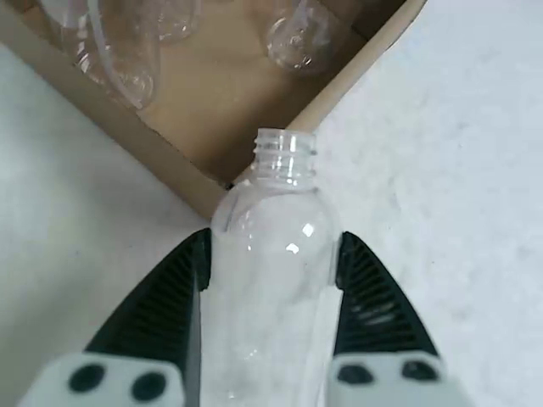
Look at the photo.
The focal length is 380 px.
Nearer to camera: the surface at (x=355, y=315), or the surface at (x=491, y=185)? surface at (x=355, y=315)
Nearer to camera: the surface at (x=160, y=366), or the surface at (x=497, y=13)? surface at (x=160, y=366)
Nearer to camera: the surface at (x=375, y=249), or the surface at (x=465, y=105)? surface at (x=375, y=249)
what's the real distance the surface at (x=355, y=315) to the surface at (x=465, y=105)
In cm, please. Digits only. 22.5
